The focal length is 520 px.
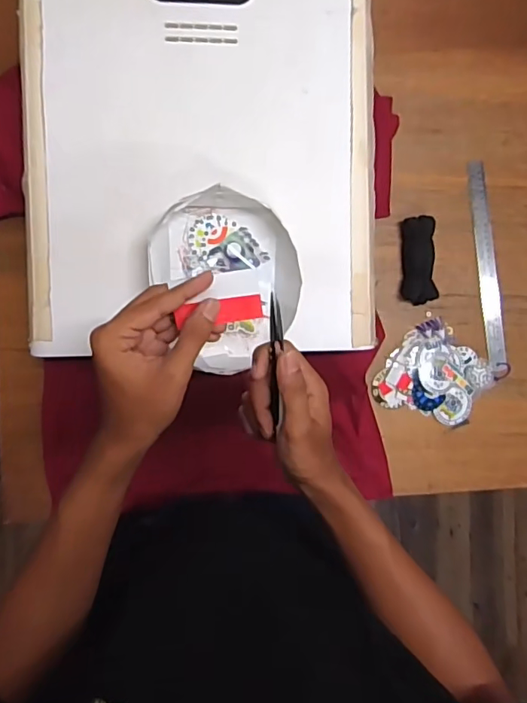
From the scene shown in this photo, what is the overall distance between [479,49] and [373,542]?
0.763 metres

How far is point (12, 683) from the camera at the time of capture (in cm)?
37.5

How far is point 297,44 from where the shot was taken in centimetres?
60.4

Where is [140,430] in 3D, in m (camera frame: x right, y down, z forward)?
(-0.094, 0.060, 0.393)

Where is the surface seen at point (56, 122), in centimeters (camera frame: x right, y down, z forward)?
(-23.4, -25.9, 58.2)

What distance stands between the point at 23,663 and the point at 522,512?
1676 mm

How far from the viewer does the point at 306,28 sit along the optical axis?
0.604 metres

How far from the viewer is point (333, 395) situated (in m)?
0.751

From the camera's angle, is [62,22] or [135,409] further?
[62,22]

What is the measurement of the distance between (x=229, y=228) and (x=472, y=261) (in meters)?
0.424

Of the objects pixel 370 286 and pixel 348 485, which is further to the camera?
pixel 370 286

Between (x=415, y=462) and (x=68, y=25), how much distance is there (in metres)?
0.744

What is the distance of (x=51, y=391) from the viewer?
0.672 meters

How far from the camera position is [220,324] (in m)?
0.409

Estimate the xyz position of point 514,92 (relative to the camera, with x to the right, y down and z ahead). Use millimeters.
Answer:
(400, -412, 821)

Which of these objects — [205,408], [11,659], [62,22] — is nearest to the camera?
[11,659]

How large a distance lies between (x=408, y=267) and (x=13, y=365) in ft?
1.972

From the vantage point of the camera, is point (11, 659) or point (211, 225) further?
point (211, 225)

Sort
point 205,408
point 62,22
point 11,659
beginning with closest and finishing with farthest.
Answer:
point 11,659
point 62,22
point 205,408

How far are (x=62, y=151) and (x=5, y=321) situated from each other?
27.4cm

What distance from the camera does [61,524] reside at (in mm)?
392

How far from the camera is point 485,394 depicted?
0.810m

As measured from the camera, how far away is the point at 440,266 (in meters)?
0.785
